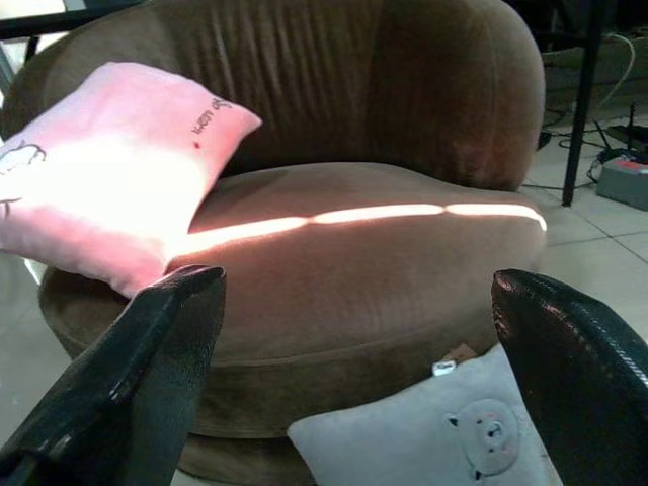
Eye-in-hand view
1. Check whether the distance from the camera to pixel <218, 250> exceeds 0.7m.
no
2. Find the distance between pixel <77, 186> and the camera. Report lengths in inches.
Looks like 18.9in.
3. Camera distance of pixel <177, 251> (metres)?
That's 0.530m.
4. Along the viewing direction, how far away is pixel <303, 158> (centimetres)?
Roughly 86.3cm.
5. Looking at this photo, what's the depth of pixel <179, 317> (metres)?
Maybe 0.073m.
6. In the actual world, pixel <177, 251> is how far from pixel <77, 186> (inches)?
Looks like 5.3in.
